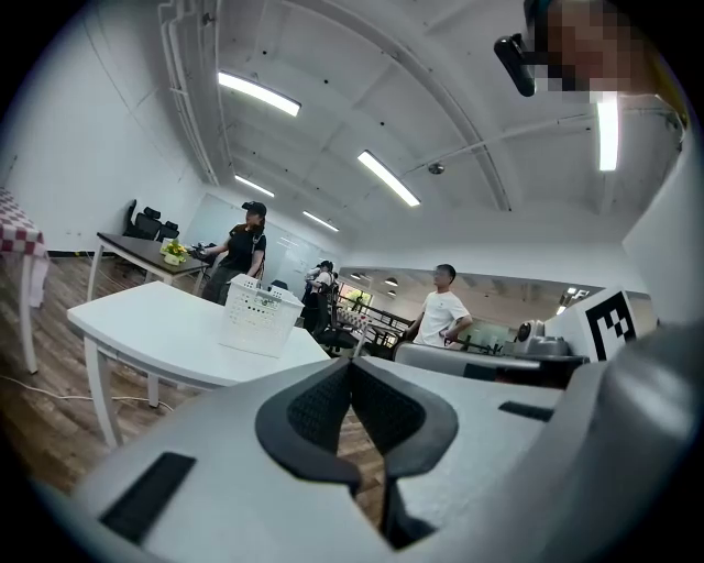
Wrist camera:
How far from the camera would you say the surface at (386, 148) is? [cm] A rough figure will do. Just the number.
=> 244
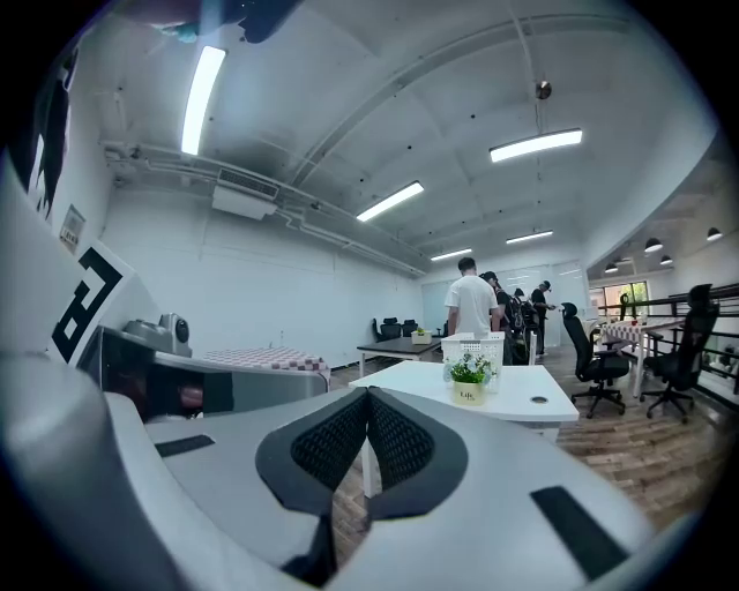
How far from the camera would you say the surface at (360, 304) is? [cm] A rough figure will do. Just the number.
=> 425
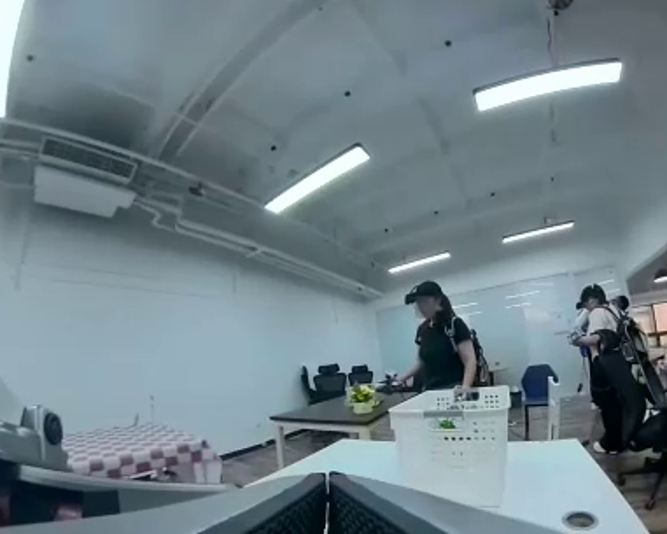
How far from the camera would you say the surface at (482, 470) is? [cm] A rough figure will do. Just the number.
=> 33
